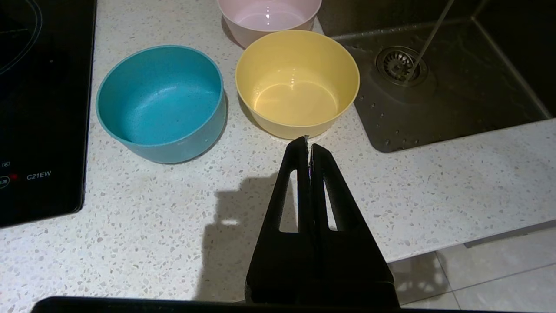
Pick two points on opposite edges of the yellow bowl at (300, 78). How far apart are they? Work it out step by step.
Physical span ~ 12.1 cm
Opposite edges: (250, 110), (346, 50)
Span in pixels = sqrt((346 - 250)**2 + (110 - 50)**2) = 113 px
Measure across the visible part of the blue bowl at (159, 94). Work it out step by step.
Physical span ~ 11.9 cm
Opposite edges: (153, 47), (168, 163)
Span in pixels = sqrt((168 - 153)**2 + (163 - 47)**2) = 117 px
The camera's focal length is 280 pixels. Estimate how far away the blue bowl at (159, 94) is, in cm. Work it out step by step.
Distance from the camera = focal length * physical span / span in pixels = 280 * 11.9 / 117 = 28.5 cm
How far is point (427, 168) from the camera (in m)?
0.292
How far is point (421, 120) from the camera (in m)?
0.319
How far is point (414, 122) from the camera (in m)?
0.317
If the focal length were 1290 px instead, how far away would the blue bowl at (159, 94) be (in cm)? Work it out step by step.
Distance from the camera = focal length * physical span / span in pixels = 1290 * 11.9 / 117 = 131.2 cm
